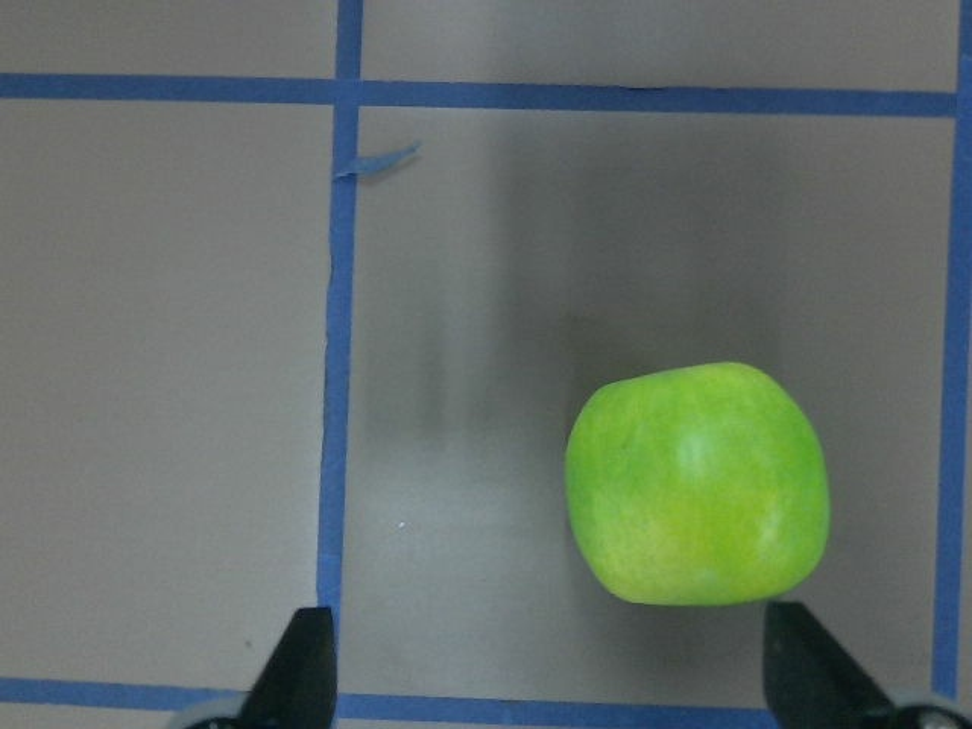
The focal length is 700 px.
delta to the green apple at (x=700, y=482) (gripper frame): right 46 mm, up 21 mm and forward 39 mm
